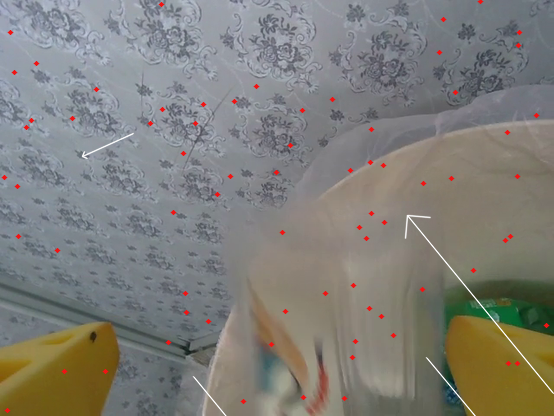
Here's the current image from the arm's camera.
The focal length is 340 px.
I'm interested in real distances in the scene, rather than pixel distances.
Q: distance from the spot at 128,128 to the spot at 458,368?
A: 13.0 in.
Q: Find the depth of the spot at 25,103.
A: 12.2 in.
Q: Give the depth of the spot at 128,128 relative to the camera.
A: 12.9 in.
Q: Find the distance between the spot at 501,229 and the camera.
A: 8.9 in.
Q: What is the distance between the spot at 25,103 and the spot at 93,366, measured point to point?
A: 12.7 in.
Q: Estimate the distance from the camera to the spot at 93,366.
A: 3.3 in.
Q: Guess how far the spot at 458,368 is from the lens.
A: 3.5 in.
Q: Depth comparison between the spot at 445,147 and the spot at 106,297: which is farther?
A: The spot at 106,297.
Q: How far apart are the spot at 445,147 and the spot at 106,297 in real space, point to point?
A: 24.3 in.
